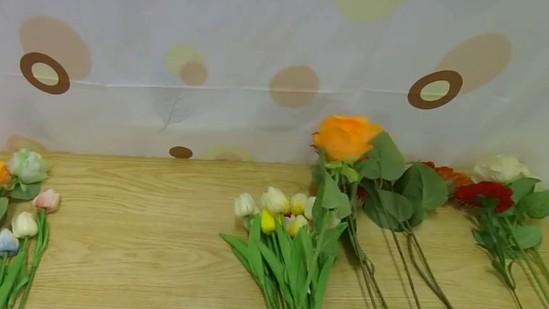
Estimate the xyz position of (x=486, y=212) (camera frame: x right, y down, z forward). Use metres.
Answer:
(0.328, 0.103, 0.604)

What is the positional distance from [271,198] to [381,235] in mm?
214

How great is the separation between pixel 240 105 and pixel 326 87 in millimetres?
133

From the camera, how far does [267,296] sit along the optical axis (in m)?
0.474

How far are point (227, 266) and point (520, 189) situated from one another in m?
0.485

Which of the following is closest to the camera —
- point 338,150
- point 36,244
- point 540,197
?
point 338,150

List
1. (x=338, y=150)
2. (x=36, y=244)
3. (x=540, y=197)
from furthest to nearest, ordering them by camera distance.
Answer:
1. (x=540, y=197)
2. (x=36, y=244)
3. (x=338, y=150)

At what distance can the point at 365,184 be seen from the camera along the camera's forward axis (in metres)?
0.595

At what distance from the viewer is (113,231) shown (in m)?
0.540

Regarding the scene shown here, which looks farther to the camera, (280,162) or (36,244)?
(280,162)

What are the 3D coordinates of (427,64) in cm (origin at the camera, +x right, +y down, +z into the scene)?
(21.3, -13.8, 56.8)

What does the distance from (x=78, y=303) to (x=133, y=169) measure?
0.911 feet

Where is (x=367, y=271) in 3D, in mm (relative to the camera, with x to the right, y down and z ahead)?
(131, 184, 511)

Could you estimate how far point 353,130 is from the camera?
1.313 ft

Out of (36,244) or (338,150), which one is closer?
(338,150)

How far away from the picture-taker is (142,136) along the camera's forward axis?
61.7cm

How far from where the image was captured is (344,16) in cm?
50.0

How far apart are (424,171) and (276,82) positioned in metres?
0.295

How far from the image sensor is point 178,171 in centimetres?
65.0

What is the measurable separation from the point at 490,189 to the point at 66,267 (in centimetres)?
66.9

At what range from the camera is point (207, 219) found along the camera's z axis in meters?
0.575

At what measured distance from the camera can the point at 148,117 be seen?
58.1cm
